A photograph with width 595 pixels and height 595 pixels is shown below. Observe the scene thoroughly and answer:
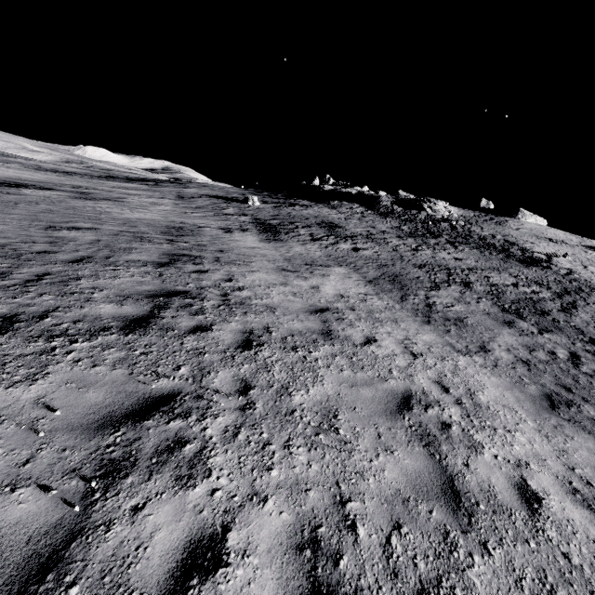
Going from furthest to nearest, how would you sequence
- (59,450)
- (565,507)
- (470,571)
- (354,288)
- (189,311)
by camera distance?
(354,288)
(189,311)
(565,507)
(59,450)
(470,571)

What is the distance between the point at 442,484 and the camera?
3.77 m

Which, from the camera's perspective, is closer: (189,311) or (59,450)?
(59,450)

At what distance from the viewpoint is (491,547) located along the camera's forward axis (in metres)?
3.15

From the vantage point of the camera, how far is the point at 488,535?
3273 mm

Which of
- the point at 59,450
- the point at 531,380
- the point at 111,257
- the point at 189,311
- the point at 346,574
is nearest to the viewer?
the point at 346,574

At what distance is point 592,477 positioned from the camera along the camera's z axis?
4.63 metres

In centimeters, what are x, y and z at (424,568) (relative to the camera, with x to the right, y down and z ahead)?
(120, 257, 282)

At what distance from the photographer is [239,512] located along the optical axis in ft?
9.60

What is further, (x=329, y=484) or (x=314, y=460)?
(x=314, y=460)

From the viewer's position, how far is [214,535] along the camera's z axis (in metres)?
2.69

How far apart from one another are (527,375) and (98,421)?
9.58 meters

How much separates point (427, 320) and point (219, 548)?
32.5 ft

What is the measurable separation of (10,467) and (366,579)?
3.47m

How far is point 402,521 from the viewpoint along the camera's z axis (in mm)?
3209

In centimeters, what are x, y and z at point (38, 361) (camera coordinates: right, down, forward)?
(-367, 90, 421)

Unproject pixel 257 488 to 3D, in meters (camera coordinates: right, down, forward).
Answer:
(-0.42, 2.05, 3.20)

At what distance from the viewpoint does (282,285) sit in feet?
34.2

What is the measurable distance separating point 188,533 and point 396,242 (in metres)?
25.0

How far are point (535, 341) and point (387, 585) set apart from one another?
11030mm

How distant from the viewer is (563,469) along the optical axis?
4.66m

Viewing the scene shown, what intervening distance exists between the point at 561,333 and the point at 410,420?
11482 millimetres

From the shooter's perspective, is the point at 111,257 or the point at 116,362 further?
the point at 111,257
